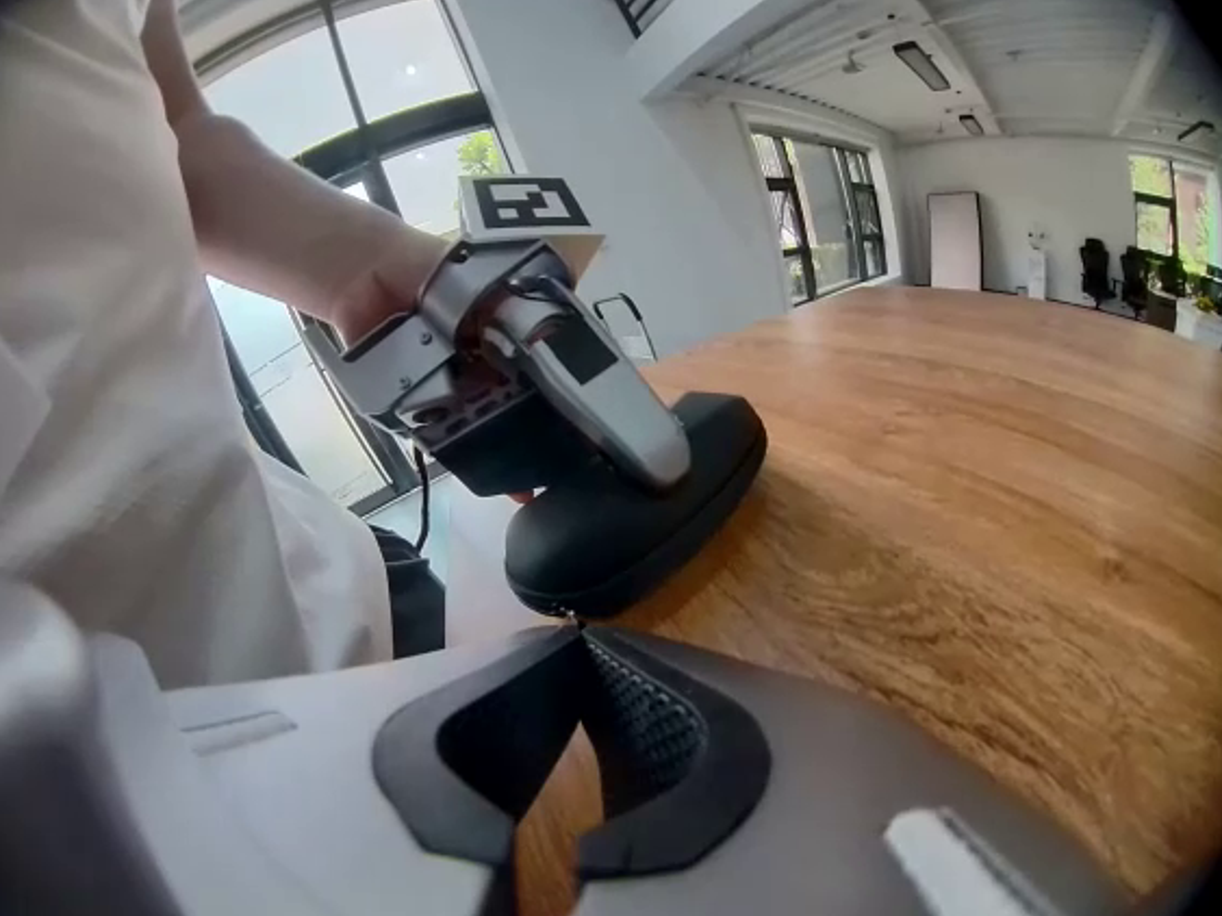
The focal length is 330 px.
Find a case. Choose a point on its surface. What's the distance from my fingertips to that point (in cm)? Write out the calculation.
Where the fingertips would meet: pixel (561, 621), depth: about 10.7 cm
Case: pixel (645, 500), depth: about 12.4 cm
Forward = object depth - fingertip depth = 12.4 - 10.7 = 1.7 cm
Right of the fingertips: about 3.1 cm
Down from the fingertips: about -4.0 cm
Straight-line distance = sqrt(forward^2 + right^2 + down^2) = sqrt(1.7^2 + 3.1^2 + (-4.0)^2) = 5.3 cm
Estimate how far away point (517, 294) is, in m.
0.131
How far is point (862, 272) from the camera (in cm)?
325.5
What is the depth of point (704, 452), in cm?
13.8
